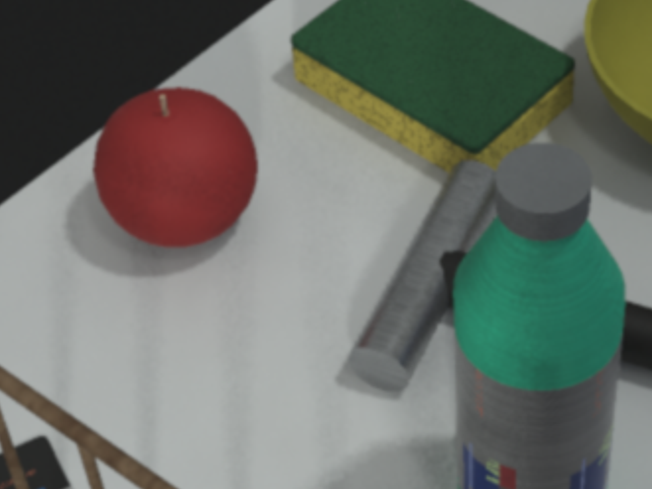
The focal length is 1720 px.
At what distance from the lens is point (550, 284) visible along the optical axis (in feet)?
1.77

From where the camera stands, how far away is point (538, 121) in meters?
0.78

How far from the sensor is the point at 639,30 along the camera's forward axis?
80.5 centimetres

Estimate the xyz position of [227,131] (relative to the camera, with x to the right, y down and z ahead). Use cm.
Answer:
(-4.1, -4.8, 72.7)

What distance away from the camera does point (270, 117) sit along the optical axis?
0.81m

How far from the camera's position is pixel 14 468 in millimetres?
595

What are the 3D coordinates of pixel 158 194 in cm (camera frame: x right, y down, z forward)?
(-6.9, -2.1, 71.6)

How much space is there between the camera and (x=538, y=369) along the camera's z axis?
1.829 feet

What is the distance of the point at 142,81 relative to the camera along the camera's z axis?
2.02m

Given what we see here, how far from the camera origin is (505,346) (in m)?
0.55

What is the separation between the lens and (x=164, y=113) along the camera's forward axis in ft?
2.37
